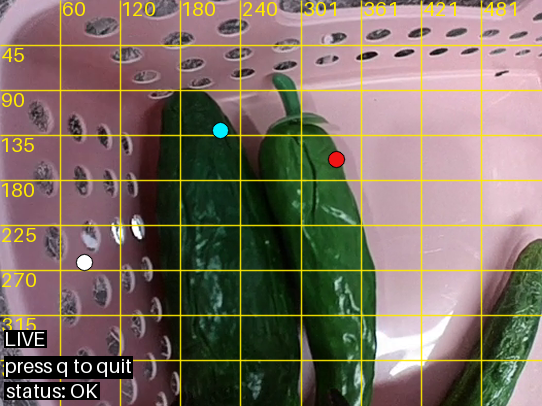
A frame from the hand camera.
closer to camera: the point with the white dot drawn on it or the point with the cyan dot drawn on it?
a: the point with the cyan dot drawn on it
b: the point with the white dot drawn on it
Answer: b
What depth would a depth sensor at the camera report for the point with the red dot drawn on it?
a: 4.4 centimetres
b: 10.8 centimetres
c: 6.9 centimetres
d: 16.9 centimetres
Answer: b
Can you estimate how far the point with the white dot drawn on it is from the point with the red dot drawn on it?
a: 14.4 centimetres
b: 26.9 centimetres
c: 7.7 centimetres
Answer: c
